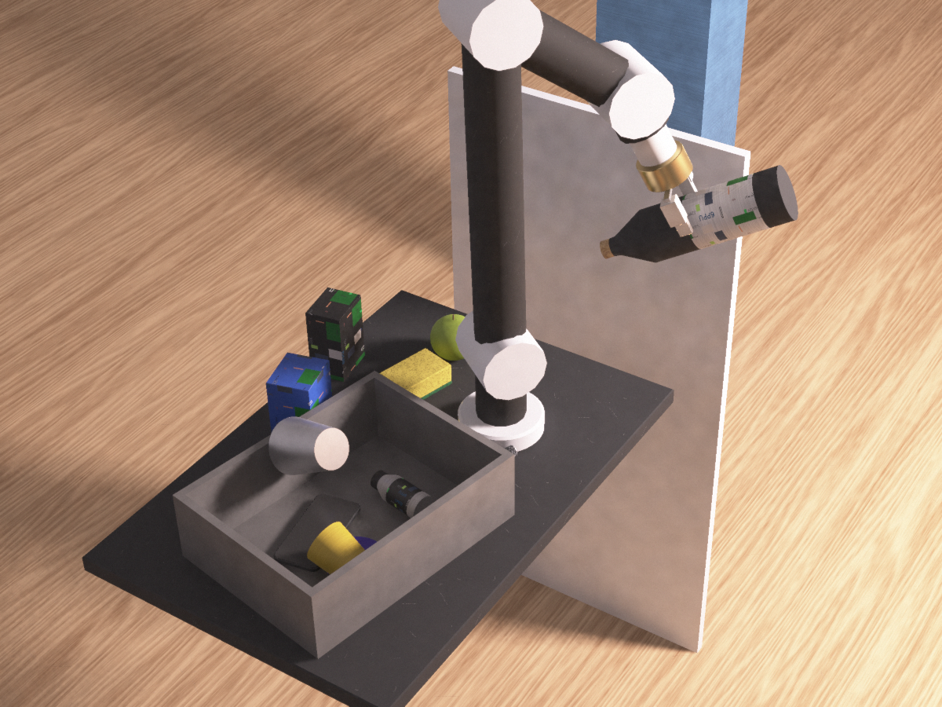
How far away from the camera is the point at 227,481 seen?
240.0cm

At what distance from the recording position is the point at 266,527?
96.76 inches

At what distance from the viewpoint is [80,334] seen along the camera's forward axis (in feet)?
13.878

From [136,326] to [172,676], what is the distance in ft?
4.071

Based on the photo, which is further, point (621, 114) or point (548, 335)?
point (548, 335)

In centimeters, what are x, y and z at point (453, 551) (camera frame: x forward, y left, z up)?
(239.0, 2.6, -29.0)

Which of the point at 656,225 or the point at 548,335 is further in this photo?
the point at 548,335

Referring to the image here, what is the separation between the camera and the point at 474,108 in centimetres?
225.7

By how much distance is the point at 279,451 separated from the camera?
7.933ft

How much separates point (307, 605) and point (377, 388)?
47.2 cm

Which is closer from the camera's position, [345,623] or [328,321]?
[345,623]

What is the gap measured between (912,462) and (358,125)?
7.026 ft

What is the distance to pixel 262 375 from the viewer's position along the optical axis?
4.078 m

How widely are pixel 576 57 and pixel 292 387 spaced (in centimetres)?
65.8

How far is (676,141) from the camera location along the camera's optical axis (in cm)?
248.9

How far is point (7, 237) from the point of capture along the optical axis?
460.9cm

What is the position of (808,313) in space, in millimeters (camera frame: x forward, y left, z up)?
(4250, -879, 103)
